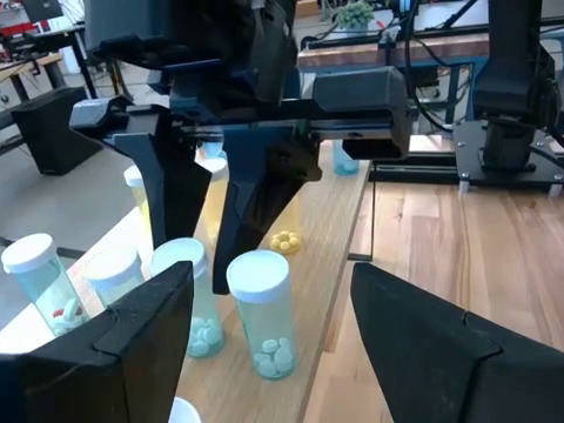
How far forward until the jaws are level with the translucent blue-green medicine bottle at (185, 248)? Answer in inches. 2.6 in
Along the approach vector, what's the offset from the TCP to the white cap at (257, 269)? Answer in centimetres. 4.4 cm
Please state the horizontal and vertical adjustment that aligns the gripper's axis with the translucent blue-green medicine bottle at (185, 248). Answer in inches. left by 1.5 in, then down by 0.8 in
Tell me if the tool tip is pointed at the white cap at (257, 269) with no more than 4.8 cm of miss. yes
